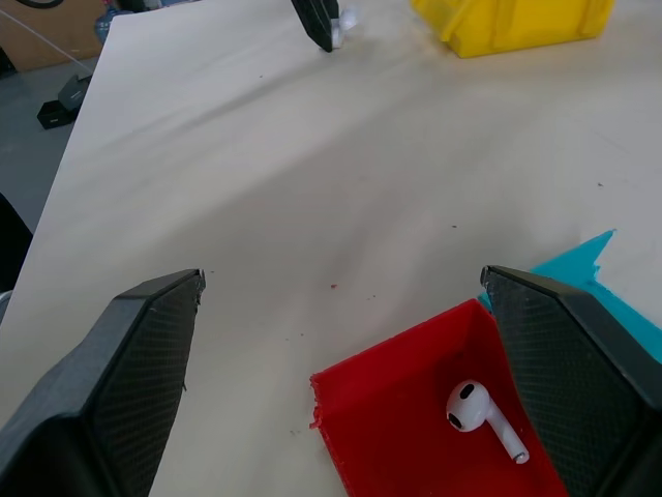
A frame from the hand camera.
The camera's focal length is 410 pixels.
Question: What distance separates the point at (x=386, y=268) from the camera? A rough figure will do. Don't use digits.
Answer: twenty-three centimetres

Question: Which has more distance from the camera: the earbuds at (x=481, y=415) or the point at (x=501, y=239)?
Answer: the point at (x=501, y=239)

Question: What's the as-the-crow-flies distance from the earbuds at (x=481, y=415) to the point at (x=306, y=233)? A rough figure will do. Don't use digits.
Answer: fifteen centimetres

Question: Estimate the real-world distance between the point at (x=374, y=112) and the point at (x=365, y=61). A rough figure will do. Don't use digits.
Answer: eleven centimetres

Question: What's the depth of the point at (x=336, y=296) in this frame? A rough figure will do. Don't use digits.
Answer: twenty-two centimetres

Question: Which is nearest the camera out of the point at (x=445, y=231) and the point at (x=365, y=61)?
Answer: the point at (x=445, y=231)

Question: Determine whether the point at (x=306, y=233) is positioned farther from the camera than the point at (x=374, y=112). Return a boolean.
Answer: false

